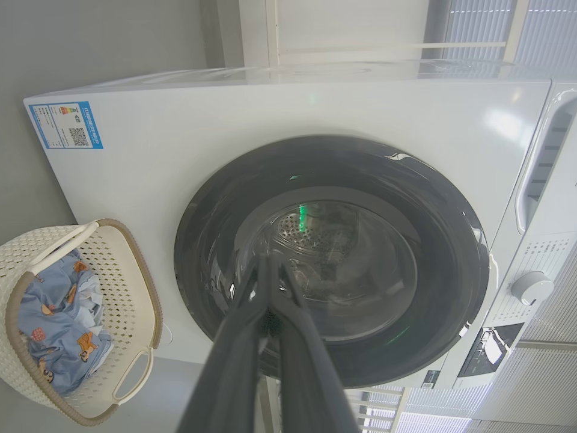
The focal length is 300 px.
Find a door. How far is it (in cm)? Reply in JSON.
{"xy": [433, 241], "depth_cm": 38.5}
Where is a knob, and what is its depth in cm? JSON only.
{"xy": [532, 287], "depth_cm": 40.8}
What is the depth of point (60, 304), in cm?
41.7
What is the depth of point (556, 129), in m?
0.310
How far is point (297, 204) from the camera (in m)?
0.403
